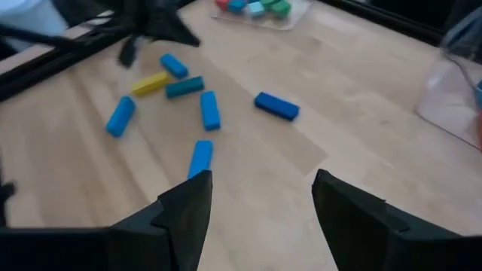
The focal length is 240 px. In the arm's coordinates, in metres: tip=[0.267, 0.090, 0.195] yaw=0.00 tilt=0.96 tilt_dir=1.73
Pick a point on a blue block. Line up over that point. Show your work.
Blue block: at (282, 108)
Going straight down, the gripper lands at: (290, 250)
Offset right in the picture ≈ 0.007 m, ignoring height (the point only appears left of the landing spot because of the viewpoint)
Offset up in the picture ≈ 0.205 m
Picture right, in the arm's axes = (cos(yaw), sin(yaw)) = (cos(0.00), sin(0.00)) = (1.000, 0.000)
Picture up, in the arm's axes = (-sin(yaw), cos(yaw)) = (0.000, 1.000)
Move = offset right × picture right + offset up × picture up = 0.007 × (1.000, 0.000) + 0.205 × (0.000, 1.000) = (0.007, 0.205) m
Target = tip + move = (0.267, 0.090) + (0.007, 0.205) = (0.274, 0.295) m
Distance to move = √(0.007² + 0.205²) = 0.205 m
Already lined up (within 0.02 m)? 0.205 ≥ 0.02, so no
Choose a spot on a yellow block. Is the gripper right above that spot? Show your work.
Yellow block: at (156, 81)
Going straight down, the gripper lands at: (290, 250)
Offset right in the picture ≈ -0.227 m
Offset up in the picture ≈ 0.303 m
Picture right, in the arm's axes = (cos(yaw), sin(yaw)) = (cos(0.00), sin(0.00)) = (1.000, 0.000)
Picture up, in the arm's axes = (-sin(yaw), cos(yaw)) = (0.000, 1.000)
Move = offset right × picture right + offset up × picture up = -0.227 × (1.000, 0.000) + 0.303 × (0.000, 1.000) = (-0.227, 0.303) m
Target = tip + move = (0.267, 0.090) + (-0.227, 0.303) = (0.040, 0.393) m
Distance to move = √((-0.227)² + 0.303²) = 0.379 m
Lined up (within 0.02 m)? 0.379 ≥ 0.02, so no
